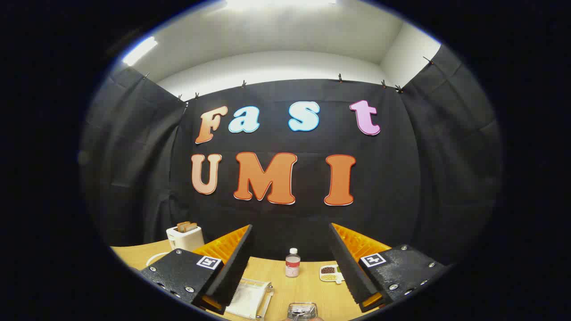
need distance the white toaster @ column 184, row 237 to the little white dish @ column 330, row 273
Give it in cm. Around 67.9 cm.
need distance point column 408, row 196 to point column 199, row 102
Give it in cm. Around 172.0 cm.
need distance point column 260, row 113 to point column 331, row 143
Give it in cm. Around 47.5 cm.
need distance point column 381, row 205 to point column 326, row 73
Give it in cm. Around 112.9 cm.
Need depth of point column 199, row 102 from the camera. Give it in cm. Around 98.9 cm.
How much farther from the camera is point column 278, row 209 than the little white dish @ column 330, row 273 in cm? Around 25.4 cm.
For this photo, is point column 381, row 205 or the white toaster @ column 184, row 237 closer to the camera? The white toaster @ column 184, row 237.
